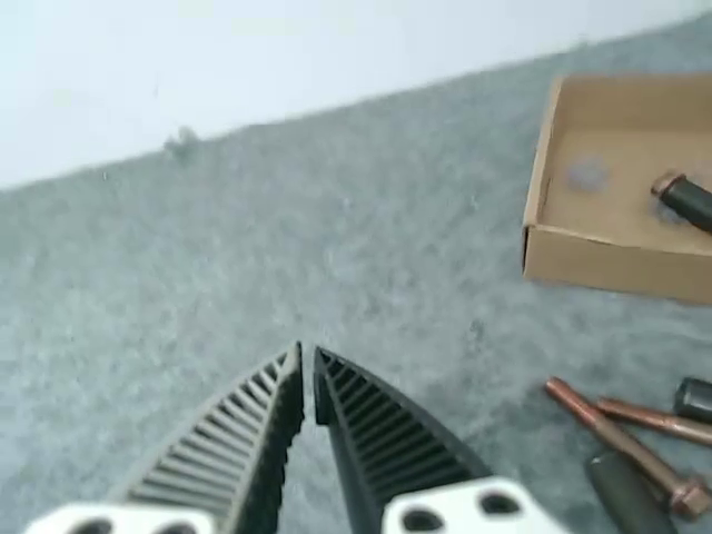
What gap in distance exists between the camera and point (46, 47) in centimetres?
39.3

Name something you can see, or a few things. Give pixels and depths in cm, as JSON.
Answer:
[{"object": "box", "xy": [580, 256], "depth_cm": 25.2}]

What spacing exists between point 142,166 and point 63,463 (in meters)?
0.233

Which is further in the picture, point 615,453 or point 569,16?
point 569,16

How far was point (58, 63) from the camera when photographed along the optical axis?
40.4 cm

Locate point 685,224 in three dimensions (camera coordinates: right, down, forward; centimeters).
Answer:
(17.7, -2.4, 27.0)

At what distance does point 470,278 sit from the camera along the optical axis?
0.277m

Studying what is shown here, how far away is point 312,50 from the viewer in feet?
1.363

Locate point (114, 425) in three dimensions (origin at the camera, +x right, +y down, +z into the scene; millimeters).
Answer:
(-128, 83, 266)

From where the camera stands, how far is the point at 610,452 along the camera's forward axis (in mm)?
206

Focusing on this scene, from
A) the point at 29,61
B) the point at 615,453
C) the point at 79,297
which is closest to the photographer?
the point at 615,453

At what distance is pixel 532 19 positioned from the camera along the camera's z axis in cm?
41.1

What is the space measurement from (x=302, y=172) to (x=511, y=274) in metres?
0.166

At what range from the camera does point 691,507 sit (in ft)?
0.611

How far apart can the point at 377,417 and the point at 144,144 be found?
0.398 m

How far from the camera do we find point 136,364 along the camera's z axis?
0.287 meters

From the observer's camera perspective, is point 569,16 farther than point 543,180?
Yes

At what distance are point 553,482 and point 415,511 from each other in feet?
0.543
